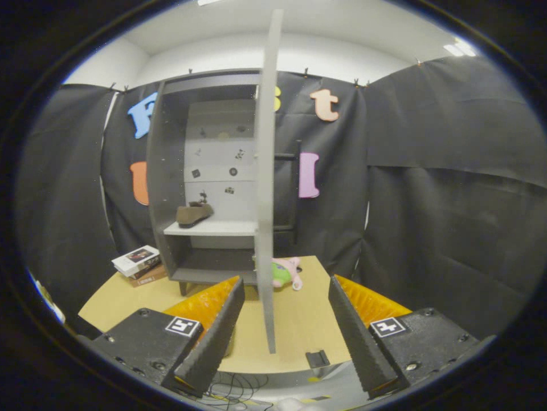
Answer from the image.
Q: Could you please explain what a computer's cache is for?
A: A cache keeps frequently used data close at hand so it can be accessed more quickly.
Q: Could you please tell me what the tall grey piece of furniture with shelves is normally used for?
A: Storing things
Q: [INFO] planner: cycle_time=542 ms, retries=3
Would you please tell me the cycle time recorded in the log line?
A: 542 ms
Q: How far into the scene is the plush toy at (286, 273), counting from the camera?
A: 719 mm
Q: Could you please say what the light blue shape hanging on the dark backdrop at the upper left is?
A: It is a decorative letter.
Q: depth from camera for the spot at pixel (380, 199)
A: 966 mm
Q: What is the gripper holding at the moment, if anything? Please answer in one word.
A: Nothing
